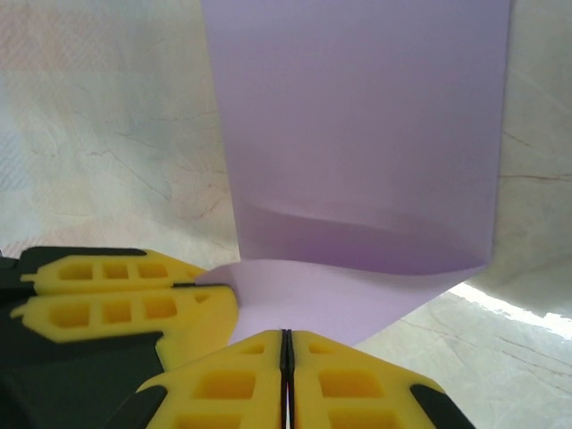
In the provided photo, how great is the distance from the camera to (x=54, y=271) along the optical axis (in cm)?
11.3

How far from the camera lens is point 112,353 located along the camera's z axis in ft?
0.288

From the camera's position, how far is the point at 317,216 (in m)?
0.131

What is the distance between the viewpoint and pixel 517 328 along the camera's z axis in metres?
0.098

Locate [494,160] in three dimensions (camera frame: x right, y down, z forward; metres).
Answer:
(0.055, -0.014, 0.090)

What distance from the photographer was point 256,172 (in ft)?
0.474

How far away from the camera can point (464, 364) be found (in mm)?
111

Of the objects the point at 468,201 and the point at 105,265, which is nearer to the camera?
the point at 468,201

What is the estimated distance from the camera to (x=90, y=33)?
7.57 inches

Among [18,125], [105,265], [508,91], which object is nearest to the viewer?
[508,91]

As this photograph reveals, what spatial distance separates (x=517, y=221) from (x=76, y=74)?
243 mm

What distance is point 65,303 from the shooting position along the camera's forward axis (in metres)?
0.101

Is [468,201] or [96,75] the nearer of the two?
[468,201]

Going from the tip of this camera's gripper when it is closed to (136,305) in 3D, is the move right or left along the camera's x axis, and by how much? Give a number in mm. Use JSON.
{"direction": "left", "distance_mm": 46}

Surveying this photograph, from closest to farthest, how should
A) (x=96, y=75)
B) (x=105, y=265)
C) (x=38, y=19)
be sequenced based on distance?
(x=105, y=265) < (x=96, y=75) < (x=38, y=19)

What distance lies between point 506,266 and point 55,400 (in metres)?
0.121

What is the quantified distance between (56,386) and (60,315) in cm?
2.1

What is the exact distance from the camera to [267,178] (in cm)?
14.1

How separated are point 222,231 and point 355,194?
0.075 meters

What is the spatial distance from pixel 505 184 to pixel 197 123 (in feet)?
0.401

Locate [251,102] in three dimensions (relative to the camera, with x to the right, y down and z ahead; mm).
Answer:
(-12, -44, 135)

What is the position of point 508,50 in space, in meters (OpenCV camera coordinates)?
(0.054, -0.039, 0.082)

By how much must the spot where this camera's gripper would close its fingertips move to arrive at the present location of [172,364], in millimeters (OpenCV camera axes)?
(-32, 6, 4)

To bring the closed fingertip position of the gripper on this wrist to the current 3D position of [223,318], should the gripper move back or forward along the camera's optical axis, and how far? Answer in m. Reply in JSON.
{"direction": "forward", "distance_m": 0.028}

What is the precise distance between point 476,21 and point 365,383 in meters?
0.087

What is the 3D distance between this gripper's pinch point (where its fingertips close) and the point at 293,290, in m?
0.049

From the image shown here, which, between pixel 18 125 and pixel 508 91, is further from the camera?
pixel 18 125
